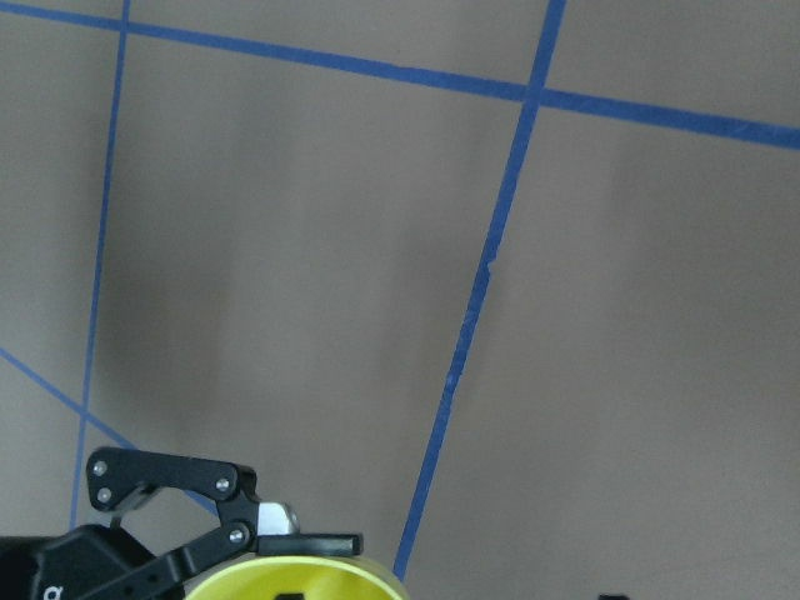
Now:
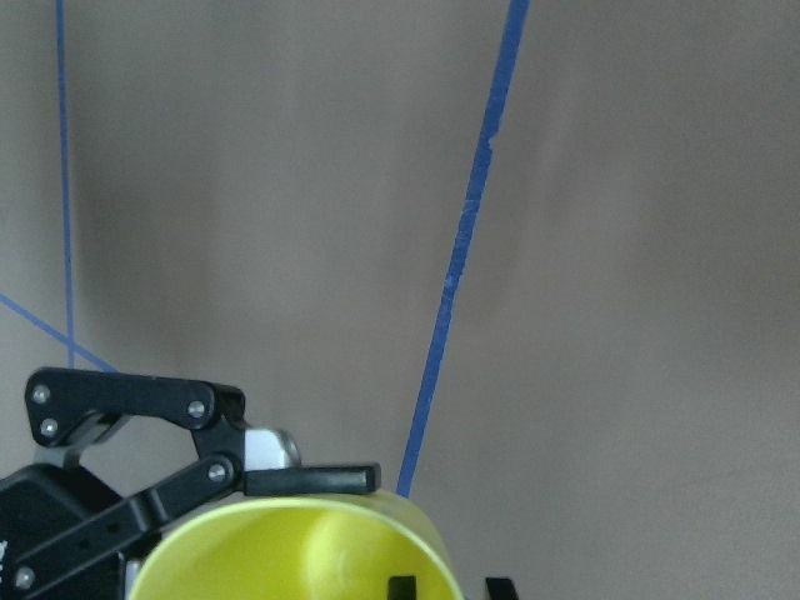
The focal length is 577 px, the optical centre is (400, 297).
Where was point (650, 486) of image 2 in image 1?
[625, 575]
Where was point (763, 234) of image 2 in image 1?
[714, 359]
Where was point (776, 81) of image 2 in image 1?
[721, 238]
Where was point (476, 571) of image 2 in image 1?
out of view
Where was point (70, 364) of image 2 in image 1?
[82, 431]
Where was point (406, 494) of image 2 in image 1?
[403, 575]
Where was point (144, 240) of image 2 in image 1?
[169, 324]
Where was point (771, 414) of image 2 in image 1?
[727, 513]
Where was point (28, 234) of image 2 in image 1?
[55, 309]
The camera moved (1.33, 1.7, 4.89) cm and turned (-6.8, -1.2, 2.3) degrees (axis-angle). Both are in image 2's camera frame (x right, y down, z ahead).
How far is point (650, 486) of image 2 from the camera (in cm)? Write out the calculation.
Same point in image 1: (625, 575)
Lens distortion: small
Without the rotation = (625, 575) rotated by (6.8, 1.2, -2.3) degrees = (637, 488)
Parallax in x = 637 − 650 = -13 px
Pixels from centre = 637 − 400 = 237 px
Depth = (focal length × move right − pixels from centre × move ahead) / parallax = (577 × 1.33 − 237 × 4.89) / (-13) = (767.41 − 1158.93) / (-13) = -391.52 / (-13) = 30.1 cm
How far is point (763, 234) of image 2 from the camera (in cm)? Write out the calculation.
Same point in image 1: (714, 359)
Lens distortion: small
Without the rotation = (714, 359) rotated by (6.8, 1.2, -2.3) degrees = (729, 278)
Parallax in y = 278 − 234 = 44 px
Pixels from centre = 278 − 297 = -19 px
Depth = (focal length × move down − pixels from centre × move ahead) / parallax = (577 × 1.7 − (-19) × 4.89) / 44 = (980.9 − (-92.91)) / 44 = 1073.81 / 44 = 24.4 cm
